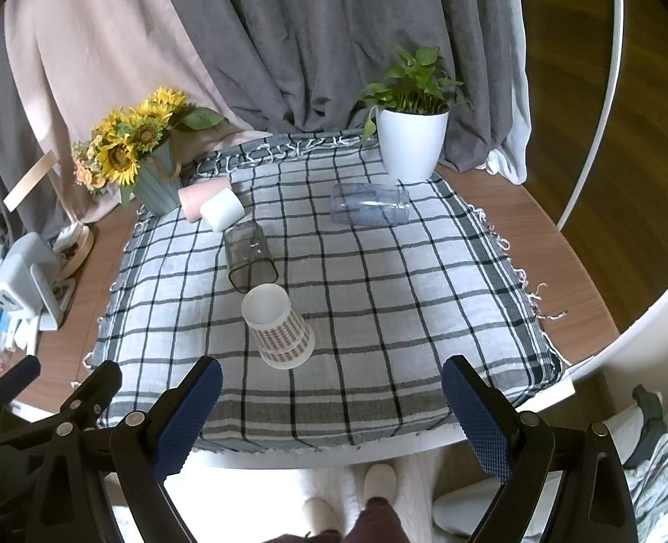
Input: Measure how far the surface at (354, 376) and the surface at (438, 263) are from each other. Roughly is fine. Answer in a sentence.
Output: The distance of the surface at (354, 376) from the surface at (438, 263) is about 8 inches.
Input: Could you work out the distance between the surface at (288, 100) and the surface at (405, 262)? Roughly is fine. Answer in a sentence.
Output: A string stretched from the surface at (288, 100) to the surface at (405, 262) would measure 18 inches.
Input: Which would the camera see as farther away: the surface at (405, 262) or the surface at (154, 228)? Answer in a sentence.
Output: Seen from the camera, of the surface at (405, 262) and the surface at (154, 228) the further one is the surface at (154, 228).
Input: Find the depth of the surface at (181, 258). Roughly is fine. Answer in a sentence.
Output: In this image, the depth of the surface at (181, 258) is roughly 18 inches.
